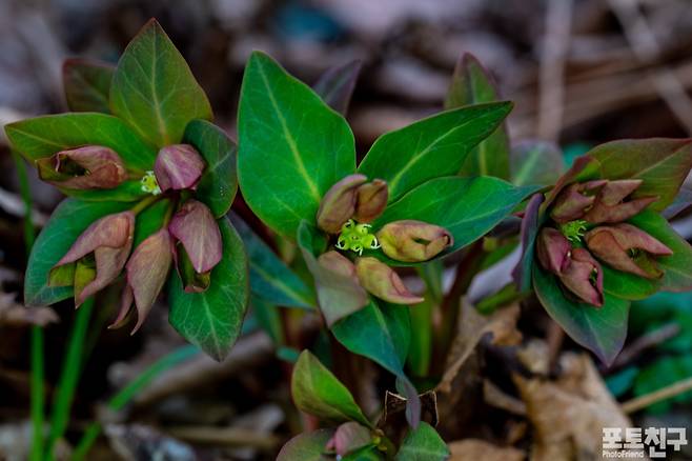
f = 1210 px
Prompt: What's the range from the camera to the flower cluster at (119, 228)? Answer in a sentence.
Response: The distance between the lens and the flower cluster at (119, 228) is 17.4 cm.

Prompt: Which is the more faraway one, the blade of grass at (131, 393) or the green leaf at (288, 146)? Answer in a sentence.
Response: Comparing how far the blade of grass at (131, 393) and the green leaf at (288, 146) are from the camera, the farther is the blade of grass.

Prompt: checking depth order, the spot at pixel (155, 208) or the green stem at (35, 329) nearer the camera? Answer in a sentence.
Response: Between the spot at pixel (155, 208) and the green stem at (35, 329), the one more in the foreground is the spot at pixel (155, 208).

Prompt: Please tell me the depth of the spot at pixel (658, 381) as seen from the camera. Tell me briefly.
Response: The depth of the spot at pixel (658, 381) is 23.7 cm.

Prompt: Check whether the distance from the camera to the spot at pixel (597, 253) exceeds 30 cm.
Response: no

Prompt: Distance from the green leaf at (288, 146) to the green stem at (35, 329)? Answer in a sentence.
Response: The estimated distance from the green leaf at (288, 146) to the green stem at (35, 329) is 7.6 cm.

